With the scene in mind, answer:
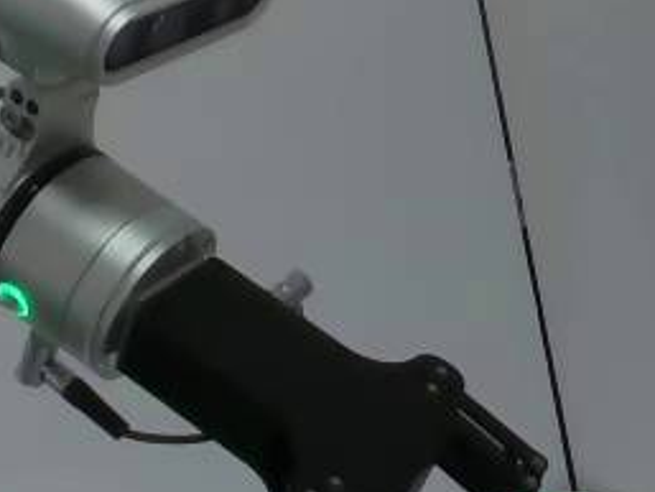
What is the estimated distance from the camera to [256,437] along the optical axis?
45.8 centimetres

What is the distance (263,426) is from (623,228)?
49.7 cm

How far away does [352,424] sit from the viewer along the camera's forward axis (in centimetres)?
45.5

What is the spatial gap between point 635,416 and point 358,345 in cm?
18.2

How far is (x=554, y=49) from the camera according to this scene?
3.050ft

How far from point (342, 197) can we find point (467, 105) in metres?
0.105

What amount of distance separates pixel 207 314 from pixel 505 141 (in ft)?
1.892

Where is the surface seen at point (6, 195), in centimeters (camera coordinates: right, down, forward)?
(-9.6, -1.5, 47.1)

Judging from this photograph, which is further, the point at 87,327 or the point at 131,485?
the point at 131,485

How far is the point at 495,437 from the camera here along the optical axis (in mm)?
481

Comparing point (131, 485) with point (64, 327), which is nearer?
point (64, 327)

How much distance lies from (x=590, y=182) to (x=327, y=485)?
0.524 metres

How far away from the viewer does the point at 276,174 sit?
96.5cm

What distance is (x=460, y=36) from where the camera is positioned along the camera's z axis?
3.277 ft

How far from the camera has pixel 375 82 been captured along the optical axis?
982 mm

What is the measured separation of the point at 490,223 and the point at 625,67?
0.185 meters

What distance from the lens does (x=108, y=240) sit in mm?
464

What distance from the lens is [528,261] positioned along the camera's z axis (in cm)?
102.6

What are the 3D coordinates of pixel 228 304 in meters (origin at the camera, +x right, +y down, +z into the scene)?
(-0.030, 0.018, 0.470)

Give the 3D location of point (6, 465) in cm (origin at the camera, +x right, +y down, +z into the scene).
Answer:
(-18.9, 12.9, 92.4)
